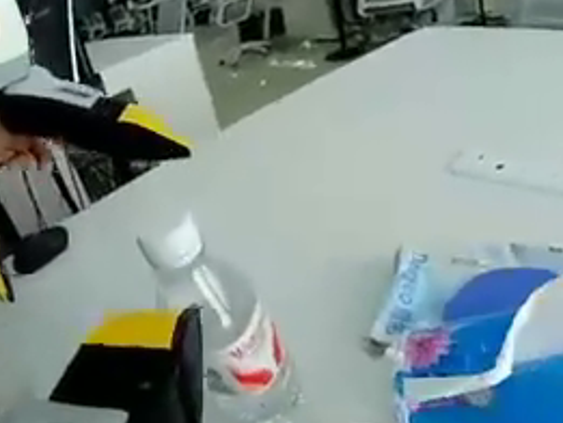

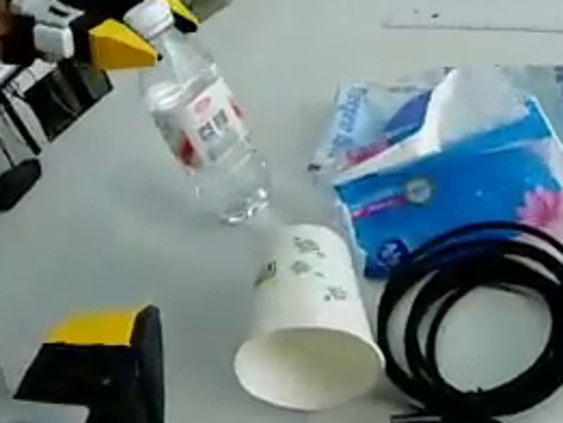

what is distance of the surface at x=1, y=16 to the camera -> 10.7 inches
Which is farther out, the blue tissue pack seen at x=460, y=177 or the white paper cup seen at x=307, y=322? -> The blue tissue pack
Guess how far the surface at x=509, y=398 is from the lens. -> 7.1 inches
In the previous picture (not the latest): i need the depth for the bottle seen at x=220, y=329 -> 9.7 inches
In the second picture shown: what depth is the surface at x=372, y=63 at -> 18.4 inches
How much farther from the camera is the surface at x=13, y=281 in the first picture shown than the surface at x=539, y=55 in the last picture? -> 8.5 inches
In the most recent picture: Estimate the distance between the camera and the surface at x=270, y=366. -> 8.5 inches
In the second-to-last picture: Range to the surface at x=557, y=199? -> 16.2 inches
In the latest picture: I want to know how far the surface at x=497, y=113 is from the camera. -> 9.3 inches
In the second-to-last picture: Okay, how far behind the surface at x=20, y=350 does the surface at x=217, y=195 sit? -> 7.3 inches
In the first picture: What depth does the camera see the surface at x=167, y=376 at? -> 3.5 inches
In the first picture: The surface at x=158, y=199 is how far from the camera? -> 26.4 inches
